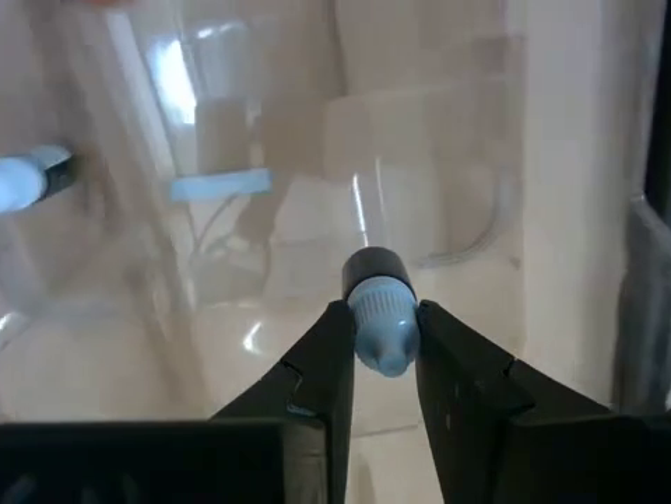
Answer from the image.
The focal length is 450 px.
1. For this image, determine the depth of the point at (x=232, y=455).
around 4 centimeters
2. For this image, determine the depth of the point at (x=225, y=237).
around 20 centimeters
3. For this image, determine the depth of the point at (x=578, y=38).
around 18 centimeters
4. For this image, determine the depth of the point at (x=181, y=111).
around 18 centimeters
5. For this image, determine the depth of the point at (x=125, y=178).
around 19 centimeters
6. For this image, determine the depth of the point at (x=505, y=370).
around 7 centimeters
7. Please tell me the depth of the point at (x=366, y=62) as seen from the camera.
around 18 centimeters
